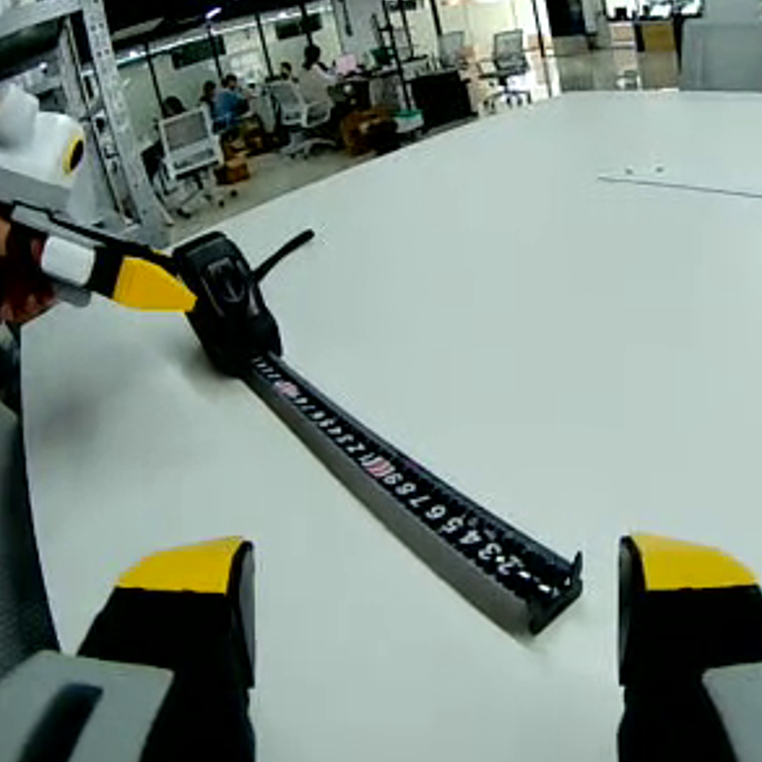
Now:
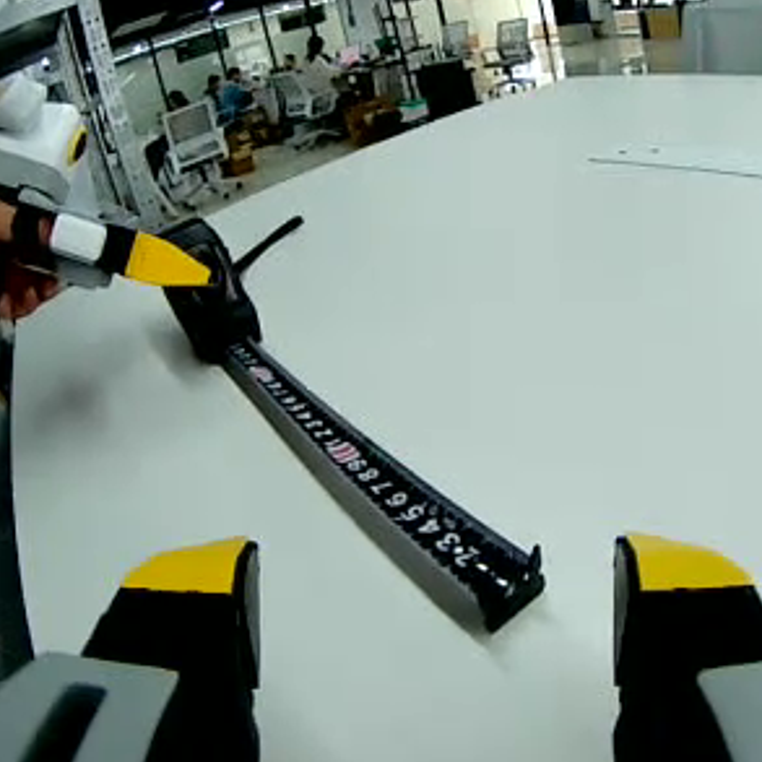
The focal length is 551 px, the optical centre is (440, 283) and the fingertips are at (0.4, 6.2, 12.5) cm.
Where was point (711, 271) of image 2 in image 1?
[719, 291]
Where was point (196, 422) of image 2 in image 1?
[220, 435]
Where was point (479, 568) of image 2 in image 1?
[522, 575]
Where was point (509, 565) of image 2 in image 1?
[551, 572]
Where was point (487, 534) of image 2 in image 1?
[528, 543]
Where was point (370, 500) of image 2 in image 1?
[410, 513]
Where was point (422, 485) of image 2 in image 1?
[460, 497]
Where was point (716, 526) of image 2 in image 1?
[721, 531]
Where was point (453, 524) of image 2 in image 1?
[494, 534]
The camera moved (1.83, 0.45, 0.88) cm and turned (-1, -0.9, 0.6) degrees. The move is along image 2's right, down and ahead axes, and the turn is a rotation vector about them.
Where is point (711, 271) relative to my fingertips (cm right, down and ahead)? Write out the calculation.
Match in image 1: (719, 291)
Lens distortion: too large to triangulate
Depth by eye: about 30.1 cm
Right of the camera: about 16.2 cm
Down from the camera: about -0.7 cm
From the fingertips = (right, down, depth) - fingertips = (16.2, -0.7, 30.1) - (0.4, 6.2, 12.5) = (15.8, -6.9, 17.6) cm
Between the fingers? no
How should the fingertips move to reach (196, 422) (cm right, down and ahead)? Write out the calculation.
Match in image 1: (220, 435)
Lens distortion: too large to triangulate
Depth by eye: about 27.8 cm
Right of the camera: about -13.6 cm
Down from the camera: about 7.7 cm
From the fingertips = (right, down, depth) - fingertips = (-13.6, 7.7, 27.8) - (0.4, 6.2, 12.5) = (-14.0, 1.5, 15.3) cm
Between the fingers? no
